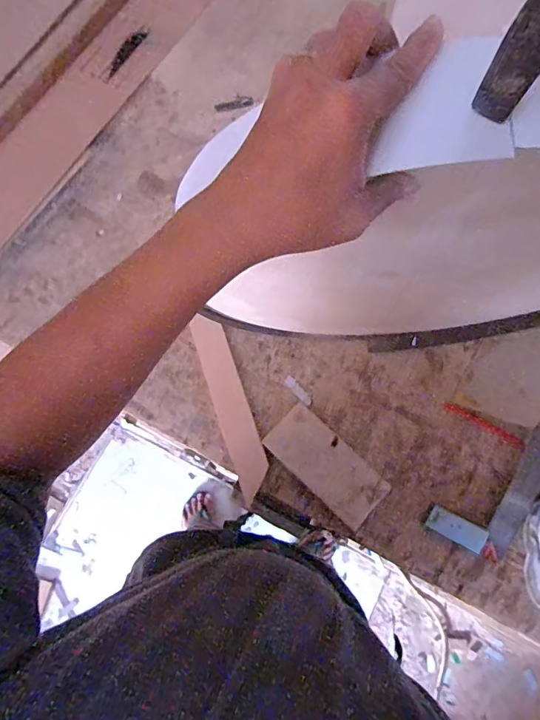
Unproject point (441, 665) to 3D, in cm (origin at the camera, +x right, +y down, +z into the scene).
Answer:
(49.3, 87.6, 128.6)

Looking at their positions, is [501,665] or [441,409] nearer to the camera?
[441,409]

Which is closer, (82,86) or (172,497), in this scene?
(82,86)

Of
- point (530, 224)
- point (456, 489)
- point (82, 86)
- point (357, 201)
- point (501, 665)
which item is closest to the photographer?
point (357, 201)

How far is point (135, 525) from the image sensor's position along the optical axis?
1360 mm

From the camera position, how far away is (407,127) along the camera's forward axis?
263 mm

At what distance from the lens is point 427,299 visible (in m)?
0.697

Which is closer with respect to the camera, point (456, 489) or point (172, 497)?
point (456, 489)

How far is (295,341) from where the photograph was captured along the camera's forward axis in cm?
73.7

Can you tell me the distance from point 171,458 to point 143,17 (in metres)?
1.109

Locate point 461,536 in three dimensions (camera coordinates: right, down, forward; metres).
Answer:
(0.280, 0.258, 0.657)

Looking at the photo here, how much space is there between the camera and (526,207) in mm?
596

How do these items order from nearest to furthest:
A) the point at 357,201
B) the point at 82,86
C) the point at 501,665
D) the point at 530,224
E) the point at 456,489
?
the point at 357,201, the point at 530,224, the point at 456,489, the point at 82,86, the point at 501,665

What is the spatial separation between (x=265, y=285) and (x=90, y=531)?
1.034 meters

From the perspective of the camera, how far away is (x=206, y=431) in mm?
690

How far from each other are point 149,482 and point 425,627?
36.12 inches

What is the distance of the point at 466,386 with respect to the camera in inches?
28.51

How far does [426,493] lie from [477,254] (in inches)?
14.18

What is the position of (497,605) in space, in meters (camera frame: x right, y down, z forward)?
(0.324, 0.350, 0.639)

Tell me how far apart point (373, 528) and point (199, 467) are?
837mm

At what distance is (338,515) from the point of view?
25.97 inches

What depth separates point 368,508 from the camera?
2.180 ft

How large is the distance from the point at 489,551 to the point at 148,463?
3.325ft
